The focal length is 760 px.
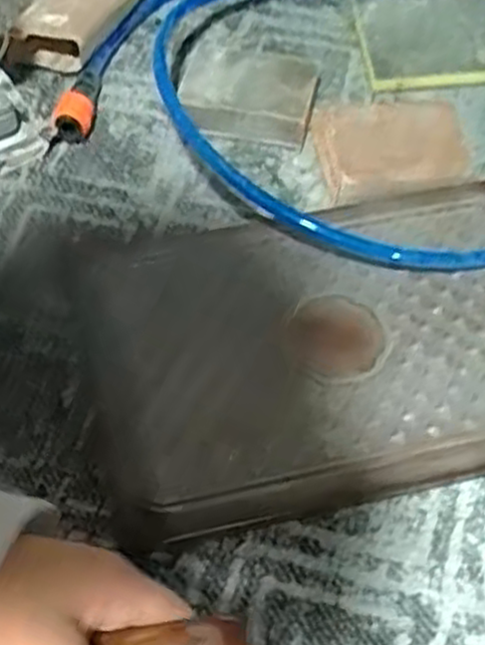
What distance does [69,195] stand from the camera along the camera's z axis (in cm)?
58.3

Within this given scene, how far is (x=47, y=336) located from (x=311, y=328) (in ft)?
0.57

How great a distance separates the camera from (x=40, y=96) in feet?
2.13

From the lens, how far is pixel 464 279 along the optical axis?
517 mm

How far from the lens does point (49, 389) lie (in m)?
0.48

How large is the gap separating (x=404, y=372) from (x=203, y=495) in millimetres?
149

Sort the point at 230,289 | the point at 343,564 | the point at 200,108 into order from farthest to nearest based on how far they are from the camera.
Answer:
the point at 200,108
the point at 230,289
the point at 343,564

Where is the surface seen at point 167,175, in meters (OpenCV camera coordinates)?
(-0.057, -0.108, 0.598)

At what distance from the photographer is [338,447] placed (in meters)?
0.44

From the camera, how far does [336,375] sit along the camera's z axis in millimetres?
473

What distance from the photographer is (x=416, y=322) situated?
0.50m

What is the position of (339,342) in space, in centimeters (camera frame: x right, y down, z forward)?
(6.0, 1.4, 48.7)

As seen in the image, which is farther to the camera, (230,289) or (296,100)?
(296,100)

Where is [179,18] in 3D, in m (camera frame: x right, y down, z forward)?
(-0.056, -0.258, 0.706)

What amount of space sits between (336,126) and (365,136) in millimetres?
24

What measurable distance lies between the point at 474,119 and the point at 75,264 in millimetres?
329

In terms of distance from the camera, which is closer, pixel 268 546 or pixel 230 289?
pixel 268 546

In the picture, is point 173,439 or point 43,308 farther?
point 43,308

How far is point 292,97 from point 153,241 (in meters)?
0.16

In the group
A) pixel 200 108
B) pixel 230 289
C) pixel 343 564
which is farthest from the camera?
pixel 200 108

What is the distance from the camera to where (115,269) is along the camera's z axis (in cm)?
52.1

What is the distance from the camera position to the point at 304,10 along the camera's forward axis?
71.4cm

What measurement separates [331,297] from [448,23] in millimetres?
312
